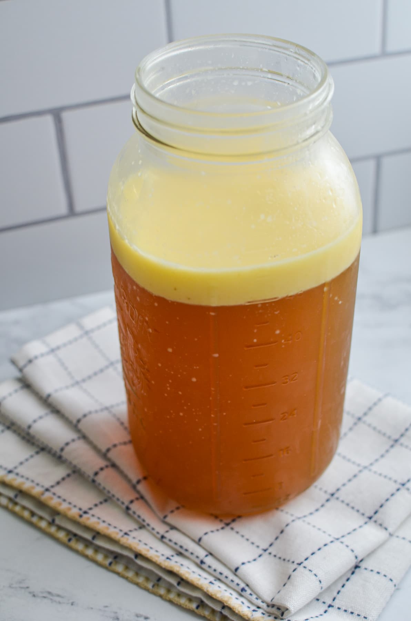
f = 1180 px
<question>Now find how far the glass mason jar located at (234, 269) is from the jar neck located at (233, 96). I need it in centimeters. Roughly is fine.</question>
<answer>11 cm</answer>
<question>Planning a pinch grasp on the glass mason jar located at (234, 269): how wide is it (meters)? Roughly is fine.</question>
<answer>0.11 m</answer>
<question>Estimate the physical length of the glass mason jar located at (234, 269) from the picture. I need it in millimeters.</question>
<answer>214 mm</answer>
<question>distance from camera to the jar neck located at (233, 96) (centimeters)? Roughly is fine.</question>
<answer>56 cm</answer>
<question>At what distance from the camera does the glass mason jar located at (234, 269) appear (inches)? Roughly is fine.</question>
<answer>20 in</answer>
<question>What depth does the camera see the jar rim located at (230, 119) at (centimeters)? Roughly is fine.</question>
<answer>48 cm</answer>
